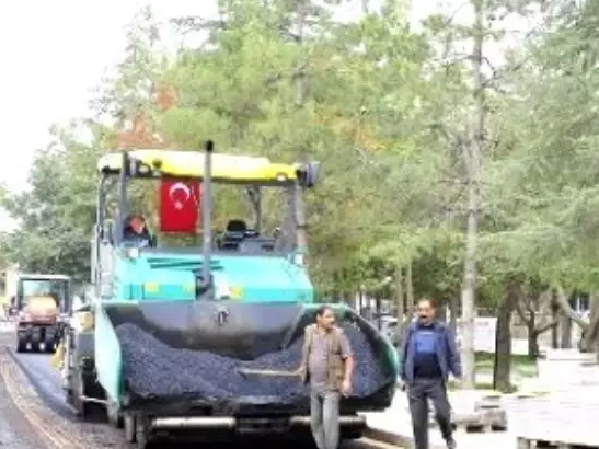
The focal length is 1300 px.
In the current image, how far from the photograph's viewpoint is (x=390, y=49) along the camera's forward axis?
21037 mm

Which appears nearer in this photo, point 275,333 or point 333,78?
point 275,333

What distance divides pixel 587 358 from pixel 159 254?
821cm

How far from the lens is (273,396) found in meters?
13.2

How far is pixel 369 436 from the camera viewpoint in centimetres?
1542

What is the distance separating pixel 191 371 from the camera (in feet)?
43.3

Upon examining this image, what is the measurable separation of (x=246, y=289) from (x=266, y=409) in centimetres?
162

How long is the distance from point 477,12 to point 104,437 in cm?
858

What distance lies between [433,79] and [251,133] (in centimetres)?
323

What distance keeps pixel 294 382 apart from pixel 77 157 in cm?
3072

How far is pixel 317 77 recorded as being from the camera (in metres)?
21.6

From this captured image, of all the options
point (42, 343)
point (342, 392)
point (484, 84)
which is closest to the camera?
point (342, 392)

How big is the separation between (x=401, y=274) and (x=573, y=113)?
16.4 m

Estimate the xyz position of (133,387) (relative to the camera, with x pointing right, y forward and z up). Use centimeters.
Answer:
(-163, 1275, -159)

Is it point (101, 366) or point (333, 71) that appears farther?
point (333, 71)

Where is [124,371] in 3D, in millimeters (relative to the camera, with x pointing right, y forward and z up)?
(-1712, 12758, -1442)

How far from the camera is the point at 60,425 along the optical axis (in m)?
16.6

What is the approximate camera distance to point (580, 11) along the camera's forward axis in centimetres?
1566

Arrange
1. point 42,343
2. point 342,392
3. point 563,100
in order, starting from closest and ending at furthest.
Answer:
1. point 342,392
2. point 563,100
3. point 42,343

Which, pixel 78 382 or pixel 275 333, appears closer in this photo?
pixel 275 333

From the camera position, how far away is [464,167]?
66.3 feet

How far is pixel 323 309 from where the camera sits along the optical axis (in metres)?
13.3

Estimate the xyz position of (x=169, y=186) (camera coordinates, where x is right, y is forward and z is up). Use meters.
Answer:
(-1.55, 15.60, 0.45)
